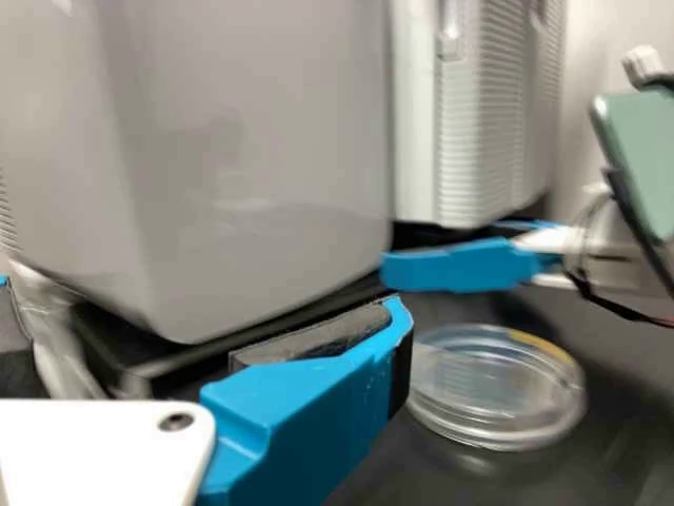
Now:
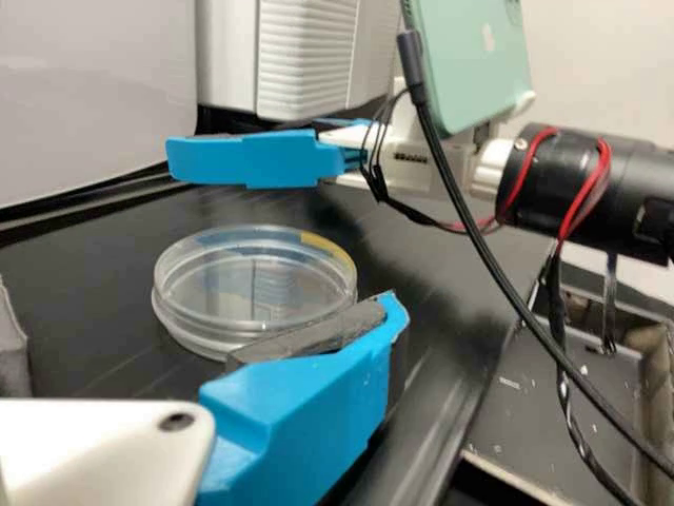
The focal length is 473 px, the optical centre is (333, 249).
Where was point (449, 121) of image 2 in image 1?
[656, 226]
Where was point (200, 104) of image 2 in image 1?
[392, 221]
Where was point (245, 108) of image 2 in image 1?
[428, 220]
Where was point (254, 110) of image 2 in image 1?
[436, 221]
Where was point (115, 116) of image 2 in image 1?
[332, 239]
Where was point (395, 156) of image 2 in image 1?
[596, 257]
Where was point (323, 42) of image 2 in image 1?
[495, 157]
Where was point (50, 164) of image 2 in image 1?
[290, 280]
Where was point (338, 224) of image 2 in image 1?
[535, 322]
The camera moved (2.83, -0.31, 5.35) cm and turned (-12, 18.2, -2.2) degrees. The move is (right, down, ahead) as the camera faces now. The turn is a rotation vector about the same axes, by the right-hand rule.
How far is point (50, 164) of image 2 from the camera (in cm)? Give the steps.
Match in image 1: (290, 280)
Lens distortion: small
With the camera's turn undone = (290, 280) rotated by (12, -18.2, 2.2) degrees = (127, 173)
Disparity in x = 127 - 50 = 77 px
Pixels from centre = 127 - 333 = -206 px
Depth = (focal length * move right - pixels from centre * move ahead) / disparity = (473 * 2.83 - (-206) * 5.35) / 77 = (1338.59 - (-1102.1)) / 77 = 2440.69 / 77 = 31.7 cm
